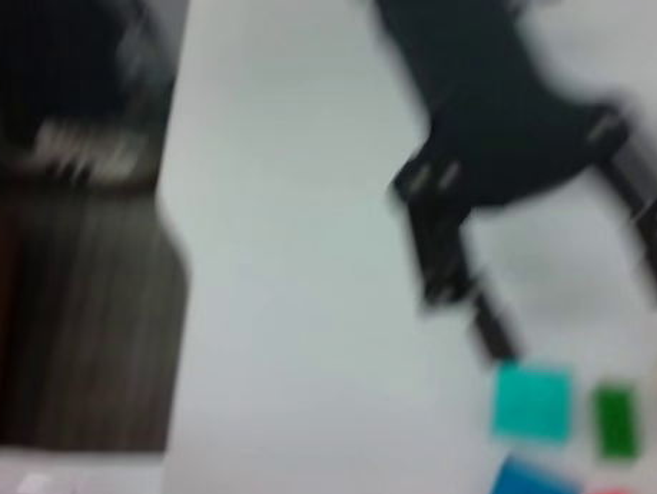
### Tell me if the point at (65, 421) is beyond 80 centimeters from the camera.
yes

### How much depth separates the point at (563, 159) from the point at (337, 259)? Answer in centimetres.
13.4 centimeters

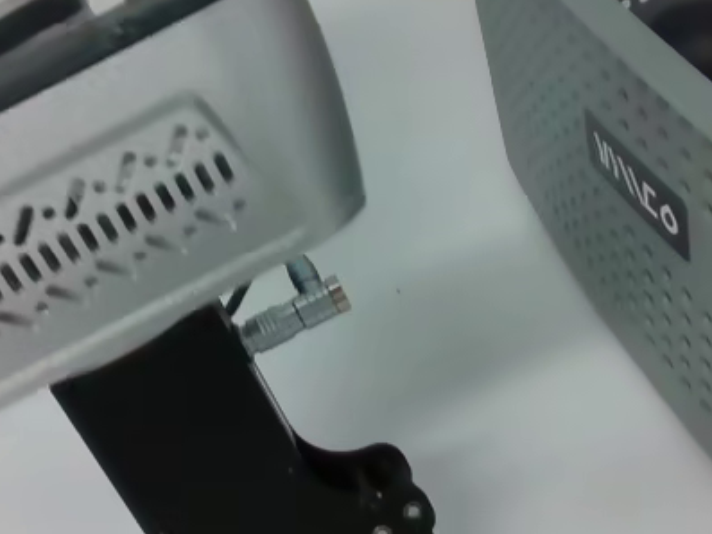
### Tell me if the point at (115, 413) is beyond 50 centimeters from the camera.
no

